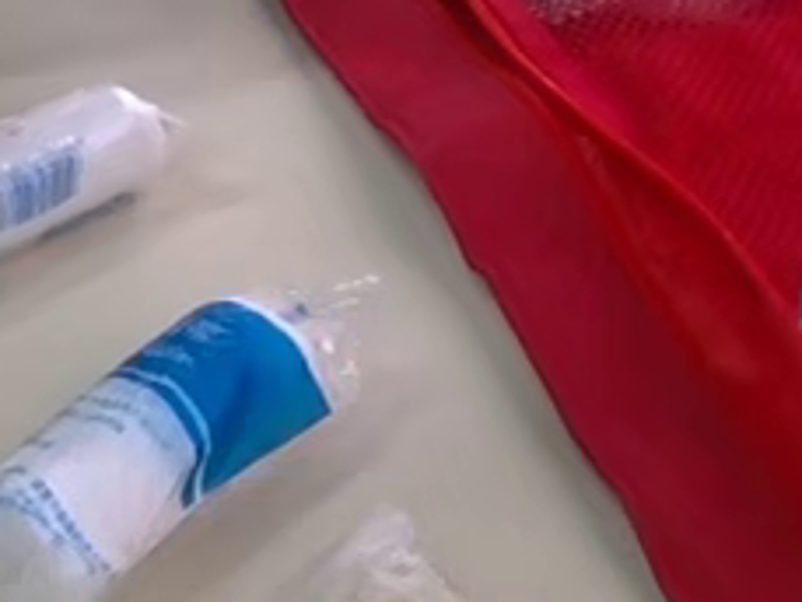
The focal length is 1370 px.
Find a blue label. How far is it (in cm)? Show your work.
Pixel: (232, 376)
Endpoints: (177, 327), (262, 455)
Apparent span = √((262 − 177)² + (455 − 327)²) = 154 px
Physical span ≈ 3.2 cm
Distance = focal length × physical span ÷ apparent span = 1370 × 3.2 ÷ 154 = 28.5 cm
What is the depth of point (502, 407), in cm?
30.2
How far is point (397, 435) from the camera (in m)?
0.297
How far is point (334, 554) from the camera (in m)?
0.274
